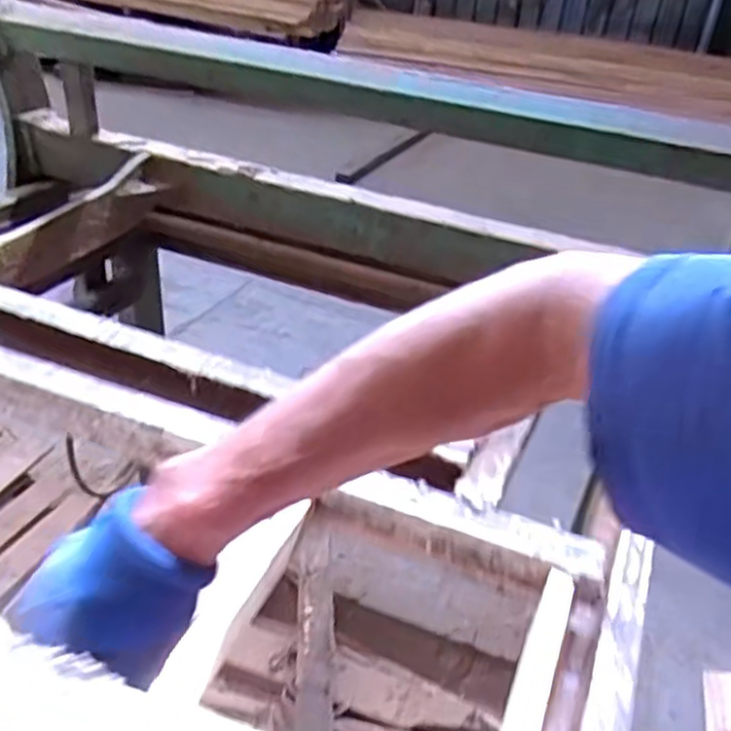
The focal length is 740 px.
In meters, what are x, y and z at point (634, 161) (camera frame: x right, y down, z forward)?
(0.329, -0.247, 0.937)

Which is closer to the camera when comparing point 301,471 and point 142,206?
point 301,471

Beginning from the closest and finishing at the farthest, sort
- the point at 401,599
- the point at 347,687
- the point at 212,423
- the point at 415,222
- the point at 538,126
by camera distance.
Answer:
the point at 212,423 → the point at 538,126 → the point at 415,222 → the point at 347,687 → the point at 401,599

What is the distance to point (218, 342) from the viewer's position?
2897mm

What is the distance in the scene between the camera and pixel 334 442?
35.8cm

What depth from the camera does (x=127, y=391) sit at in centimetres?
75.8

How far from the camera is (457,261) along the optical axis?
1.10m

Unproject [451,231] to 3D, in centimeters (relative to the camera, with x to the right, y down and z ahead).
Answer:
(12.2, -18.8, 107.8)

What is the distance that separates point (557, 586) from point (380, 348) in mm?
316

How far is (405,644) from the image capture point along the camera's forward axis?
160.7 cm

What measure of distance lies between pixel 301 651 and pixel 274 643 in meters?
0.13

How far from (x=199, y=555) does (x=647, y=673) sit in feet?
5.30

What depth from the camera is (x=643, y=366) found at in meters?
0.30

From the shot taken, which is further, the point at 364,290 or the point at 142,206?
the point at 364,290

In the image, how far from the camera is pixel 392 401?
0.36 m

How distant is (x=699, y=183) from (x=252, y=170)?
0.65 meters

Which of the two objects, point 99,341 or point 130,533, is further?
point 99,341

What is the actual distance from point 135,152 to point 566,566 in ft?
3.36

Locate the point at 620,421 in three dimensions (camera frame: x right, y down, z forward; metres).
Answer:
(0.107, 0.024, 0.308)

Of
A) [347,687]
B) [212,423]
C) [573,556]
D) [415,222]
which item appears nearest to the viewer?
[573,556]

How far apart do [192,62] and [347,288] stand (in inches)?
18.59

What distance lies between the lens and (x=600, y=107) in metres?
0.93

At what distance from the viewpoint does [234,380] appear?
0.76 m
